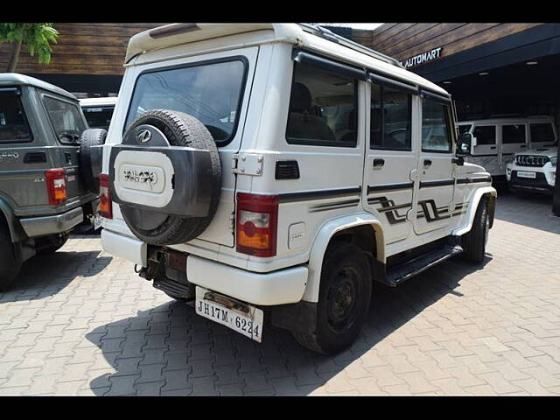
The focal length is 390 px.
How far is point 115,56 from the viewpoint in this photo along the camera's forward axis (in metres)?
11.2

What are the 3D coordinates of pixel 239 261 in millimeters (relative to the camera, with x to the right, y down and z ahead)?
(-255, 321, 2463)

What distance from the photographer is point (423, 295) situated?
14.5 ft

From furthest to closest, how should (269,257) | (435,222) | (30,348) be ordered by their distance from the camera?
(435,222)
(30,348)
(269,257)

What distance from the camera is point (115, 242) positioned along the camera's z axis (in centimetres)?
324

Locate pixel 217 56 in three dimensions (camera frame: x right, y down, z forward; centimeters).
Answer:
(-43, -106, 272)

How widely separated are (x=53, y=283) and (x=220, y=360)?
272 cm

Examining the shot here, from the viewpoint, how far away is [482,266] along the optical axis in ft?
17.7

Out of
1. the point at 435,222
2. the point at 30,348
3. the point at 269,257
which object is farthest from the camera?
the point at 435,222

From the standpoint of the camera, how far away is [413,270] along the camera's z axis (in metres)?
3.80

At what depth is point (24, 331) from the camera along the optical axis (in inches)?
137

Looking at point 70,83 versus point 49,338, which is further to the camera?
point 70,83

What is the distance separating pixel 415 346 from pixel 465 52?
28.2 feet

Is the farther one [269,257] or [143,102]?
[143,102]

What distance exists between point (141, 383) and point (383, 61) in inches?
130

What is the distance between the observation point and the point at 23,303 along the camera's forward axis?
4059 mm

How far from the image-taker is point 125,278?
481 centimetres

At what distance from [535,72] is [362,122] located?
9.24 metres

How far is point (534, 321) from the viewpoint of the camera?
12.3 ft

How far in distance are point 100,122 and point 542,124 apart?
1240 cm

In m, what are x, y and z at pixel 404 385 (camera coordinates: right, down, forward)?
(0.88, 1.23, 2.76)

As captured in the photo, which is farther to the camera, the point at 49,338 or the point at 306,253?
the point at 49,338

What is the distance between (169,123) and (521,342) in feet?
11.0
